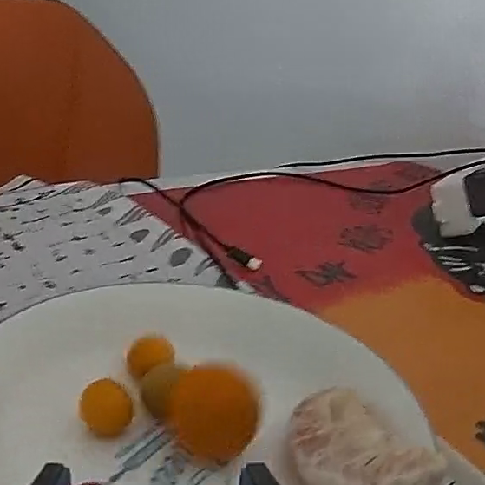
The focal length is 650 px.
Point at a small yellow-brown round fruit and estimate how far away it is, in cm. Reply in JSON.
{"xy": [104, 405], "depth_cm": 27.8}
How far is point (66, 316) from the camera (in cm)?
32.1
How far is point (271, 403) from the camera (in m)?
0.314
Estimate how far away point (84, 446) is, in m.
0.283
